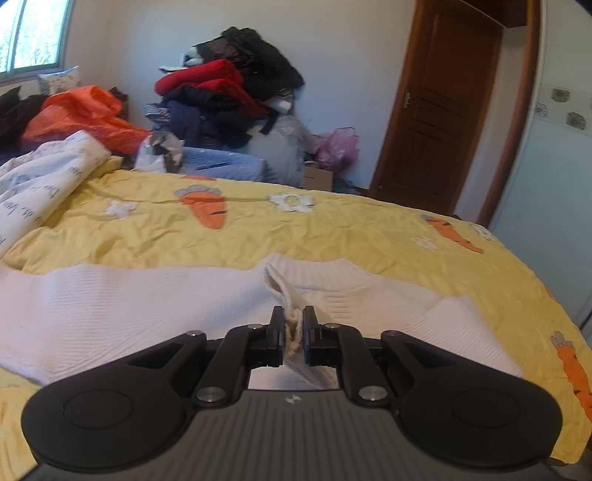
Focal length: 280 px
Q: camera to pixel (503,346) distance pls
(1) 31.3 centimetres (2) 82.7 centimetres (3) 50.9 centimetres (4) 134.6 centimetres
A: 1
Q: camera to the yellow carrot-print bedspread located at (333,229) distance pls
(1) 17.3 centimetres (2) 49.4 centimetres (3) 24.5 centimetres (4) 34.8 centimetres
A: 2
Q: camera to pixel (357,214) distance pls
(1) 59.3 centimetres (2) 86.2 centimetres (3) 40.8 centimetres
A: 1
Q: camera to pixel (276,32) distance pls
(1) 58.6 centimetres (2) 99.3 centimetres (3) 168.2 centimetres
A: 3
Q: camera to pixel (416,72) distance pls
(1) 177.2 centimetres (2) 101.5 centimetres (3) 309.4 centimetres
A: 1
Q: camera to pixel (189,356) distance pls
(1) 15.5 centimetres (2) 31.5 centimetres (3) 3.7 centimetres (4) 7.6 centimetres
A: 4
